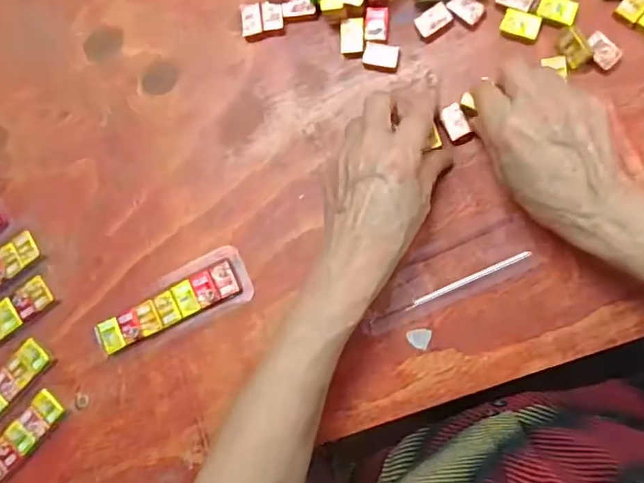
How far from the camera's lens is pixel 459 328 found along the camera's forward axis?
38.1 centimetres

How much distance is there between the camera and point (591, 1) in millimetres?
371

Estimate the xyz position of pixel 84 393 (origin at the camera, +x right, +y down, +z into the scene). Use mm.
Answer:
(-190, 122, 447)

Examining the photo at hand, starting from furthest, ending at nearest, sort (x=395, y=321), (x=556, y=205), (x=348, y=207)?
(x=395, y=321), (x=348, y=207), (x=556, y=205)

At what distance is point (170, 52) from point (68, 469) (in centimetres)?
34.1

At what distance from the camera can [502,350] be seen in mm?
374

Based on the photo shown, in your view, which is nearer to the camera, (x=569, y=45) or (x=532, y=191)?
(x=532, y=191)

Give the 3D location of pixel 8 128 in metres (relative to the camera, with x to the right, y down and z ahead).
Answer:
(-0.260, -0.094, 0.469)

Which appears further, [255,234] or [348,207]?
[255,234]

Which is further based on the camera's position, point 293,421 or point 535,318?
point 535,318

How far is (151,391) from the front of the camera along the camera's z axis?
0.432 meters

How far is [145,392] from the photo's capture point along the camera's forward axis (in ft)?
1.422

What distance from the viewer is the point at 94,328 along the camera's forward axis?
0.442m

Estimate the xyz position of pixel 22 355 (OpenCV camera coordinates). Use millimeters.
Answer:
(-240, 91, 452)

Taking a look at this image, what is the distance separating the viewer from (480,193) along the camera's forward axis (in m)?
0.383

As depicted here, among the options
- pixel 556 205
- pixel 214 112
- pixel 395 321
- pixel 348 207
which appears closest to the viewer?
pixel 556 205

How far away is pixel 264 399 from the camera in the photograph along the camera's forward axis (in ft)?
1.100

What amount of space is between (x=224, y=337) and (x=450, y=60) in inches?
10.66

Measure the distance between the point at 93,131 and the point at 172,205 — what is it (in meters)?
0.093

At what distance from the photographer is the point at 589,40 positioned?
0.363 m

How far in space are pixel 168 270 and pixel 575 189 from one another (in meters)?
0.302

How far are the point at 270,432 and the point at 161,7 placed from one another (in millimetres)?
343

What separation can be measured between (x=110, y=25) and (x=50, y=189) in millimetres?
144
